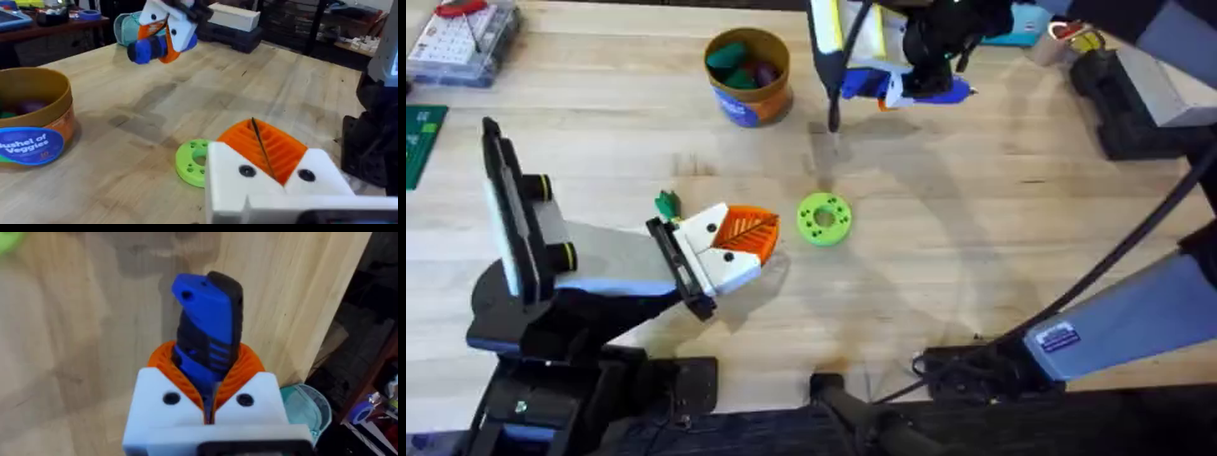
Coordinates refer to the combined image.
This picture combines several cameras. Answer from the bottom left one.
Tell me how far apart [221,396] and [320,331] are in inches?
15.87

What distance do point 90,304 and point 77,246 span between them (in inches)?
2.49

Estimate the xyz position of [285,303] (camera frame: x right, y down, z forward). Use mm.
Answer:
(140, -63, 381)

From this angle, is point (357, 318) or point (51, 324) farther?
point (357, 318)

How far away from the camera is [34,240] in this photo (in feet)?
0.71

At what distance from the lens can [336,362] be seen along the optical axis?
1.98 meters

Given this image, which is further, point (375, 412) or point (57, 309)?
point (375, 412)

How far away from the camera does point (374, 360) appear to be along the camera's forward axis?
2.949 feet

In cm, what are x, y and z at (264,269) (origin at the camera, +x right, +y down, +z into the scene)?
(9.1, -10.3, 33.1)

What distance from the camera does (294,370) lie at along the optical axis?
1.629ft

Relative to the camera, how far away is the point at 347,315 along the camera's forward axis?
1699 millimetres

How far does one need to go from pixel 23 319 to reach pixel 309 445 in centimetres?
29.1

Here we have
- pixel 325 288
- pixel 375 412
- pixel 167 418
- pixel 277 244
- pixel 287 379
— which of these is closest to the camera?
pixel 167 418

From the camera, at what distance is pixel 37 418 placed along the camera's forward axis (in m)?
0.31

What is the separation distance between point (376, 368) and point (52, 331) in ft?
3.50

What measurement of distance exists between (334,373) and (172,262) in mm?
2212

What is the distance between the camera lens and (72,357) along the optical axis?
288mm

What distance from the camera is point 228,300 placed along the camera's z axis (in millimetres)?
134

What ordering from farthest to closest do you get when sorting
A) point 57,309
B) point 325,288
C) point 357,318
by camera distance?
point 357,318 → point 325,288 → point 57,309

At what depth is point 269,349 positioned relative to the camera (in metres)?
0.43

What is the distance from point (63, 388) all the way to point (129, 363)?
9.1cm

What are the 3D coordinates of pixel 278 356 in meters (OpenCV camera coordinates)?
(0.150, 0.031, 0.448)
